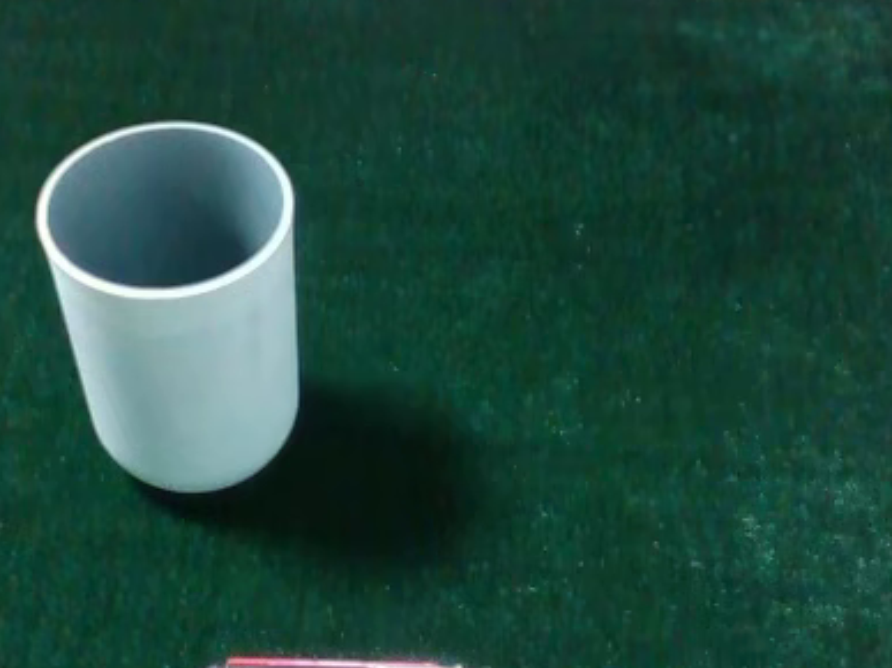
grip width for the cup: 67 mm
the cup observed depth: 380 mm
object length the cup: 114 mm
